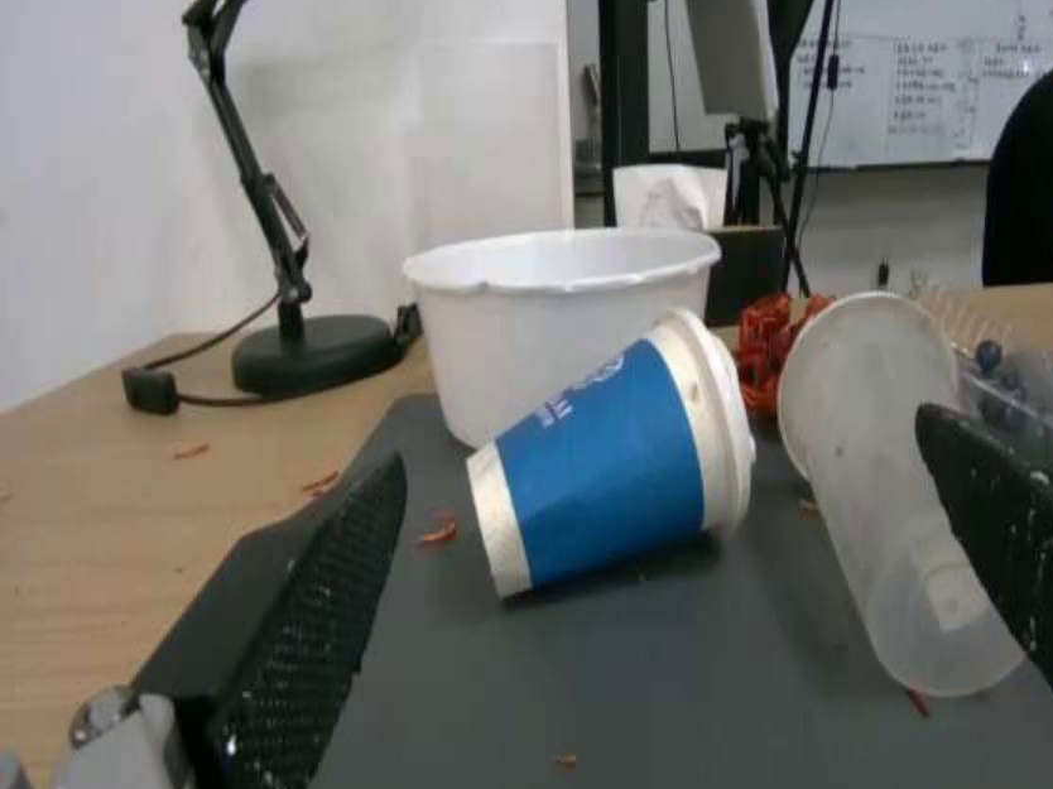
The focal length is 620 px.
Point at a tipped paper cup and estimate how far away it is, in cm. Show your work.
Pixel: (612, 466)
Edges: (471, 491), (745, 410)
Size in the image = √((745 - 471)² + (491 - 410)²) = 286 px
Physical size ≈ 12.3 cm
Depth = focal length · physical size / size in the image = 620 · 12.3 / 286 = 26.7 cm
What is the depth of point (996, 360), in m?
0.50
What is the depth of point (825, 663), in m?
0.24
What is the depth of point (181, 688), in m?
0.07
